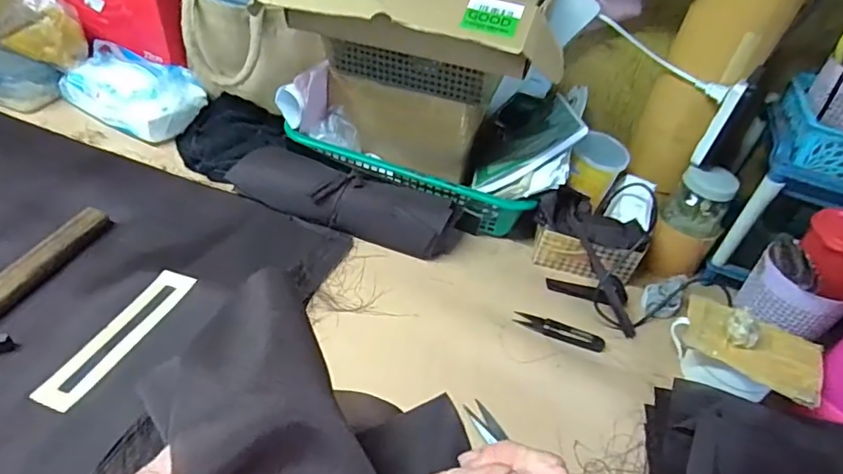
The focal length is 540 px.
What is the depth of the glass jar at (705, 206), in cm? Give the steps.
Endpoints: (722, 167), (684, 233)
Physical size: about 9.2 cm
Size in the image = sqrt((722 - 684)^2 + (233 - 167)^2) = 76 px
Distance = focal length * physical size / size in the image = 540 * 9.2 / 76 = 65.4 cm
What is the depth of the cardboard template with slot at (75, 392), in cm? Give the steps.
Endpoints: (44, 406), (187, 275)
Physical size: about 17.9 cm
Size in the image = sqrt((187 - 44)^2 + (406 - 275)^2) = 194 px
Distance = focal length * physical size / size in the image = 540 * 17.9 / 194 = 49.8 cm
